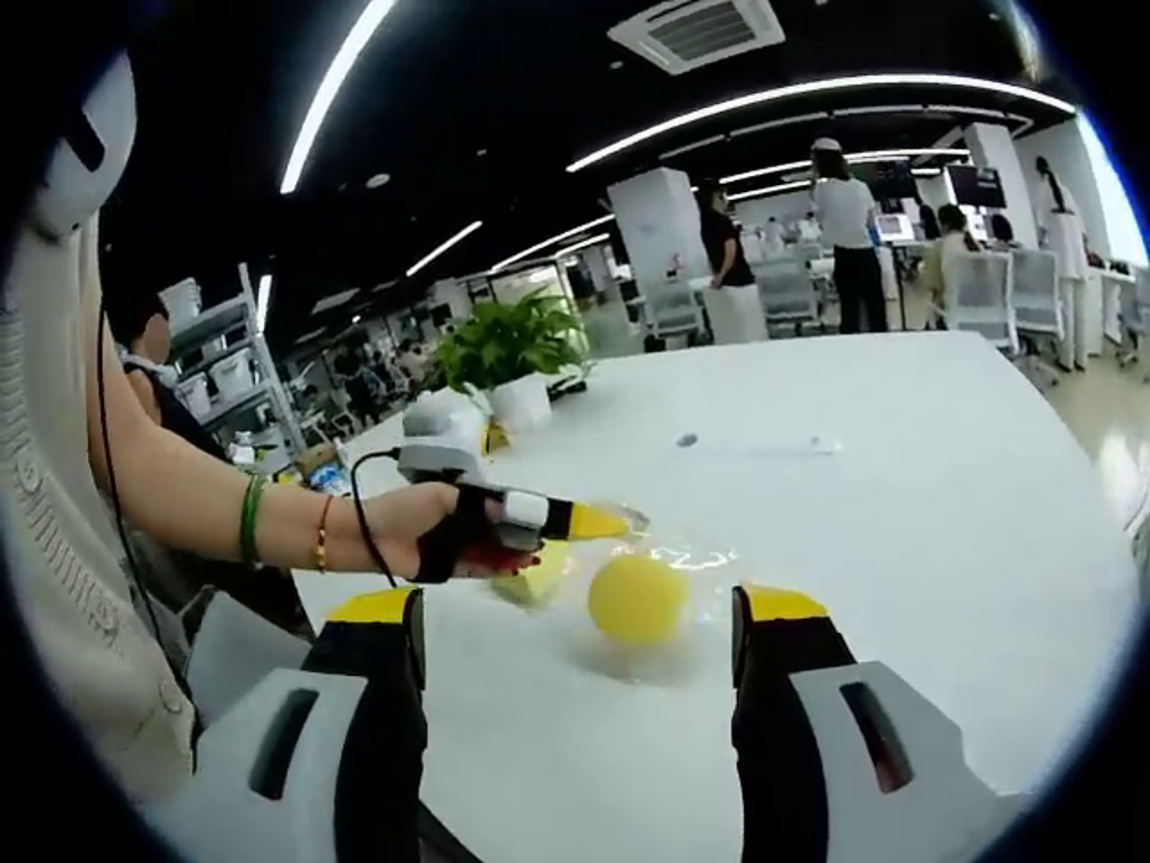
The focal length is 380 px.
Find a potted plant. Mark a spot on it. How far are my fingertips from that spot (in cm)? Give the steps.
Where the fingertips would meet: pixel (609, 580), depth ~ 12.8 cm
Potted plant: pixel (516, 342), depth ~ 83.6 cm
Forward = object depth - fingertip depth = 83.6 - 12.8 = 70.8 cm
Right of the fingertips ~ -14.9 cm
Down from the fingertips ~ -24.2 cm
Distance = sqrt(forward**2 + right**2 + down**2) = sqrt(70.8**2 + (-14.9)**2 + (-24.2)**2) = 76.3 cm
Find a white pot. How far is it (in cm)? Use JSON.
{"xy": [521, 405], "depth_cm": 88.6}
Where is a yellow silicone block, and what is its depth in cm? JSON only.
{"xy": [529, 588], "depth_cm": 37.0}
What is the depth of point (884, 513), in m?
0.297
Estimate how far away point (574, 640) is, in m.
0.314
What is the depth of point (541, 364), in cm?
83.1
